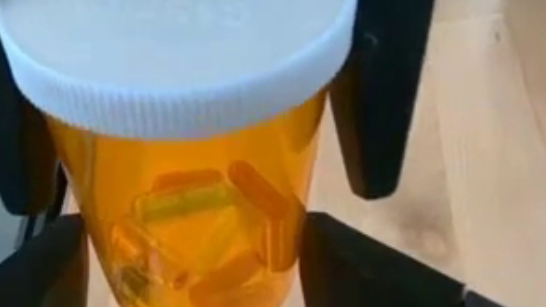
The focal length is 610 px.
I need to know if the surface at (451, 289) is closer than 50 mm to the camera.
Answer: No.
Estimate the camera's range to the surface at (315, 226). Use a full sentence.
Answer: The depth of the surface at (315, 226) is 107 mm.
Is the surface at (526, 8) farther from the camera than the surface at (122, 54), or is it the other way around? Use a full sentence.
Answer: Of the surface at (526, 8) and the surface at (122, 54), the camera is farther from the surface at (526, 8).
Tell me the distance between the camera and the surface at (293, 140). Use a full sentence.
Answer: The distance between the lens and the surface at (293, 140) is 82 mm.
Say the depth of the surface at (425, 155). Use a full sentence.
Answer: From the viewpoint of this photo, the surface at (425, 155) is 354 mm away.
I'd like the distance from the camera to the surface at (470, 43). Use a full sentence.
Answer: The distance from the camera to the surface at (470, 43) is 389 mm.
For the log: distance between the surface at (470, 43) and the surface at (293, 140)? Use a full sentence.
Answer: distance from the surface at (470, 43) to the surface at (293, 140) is roughly 334 mm
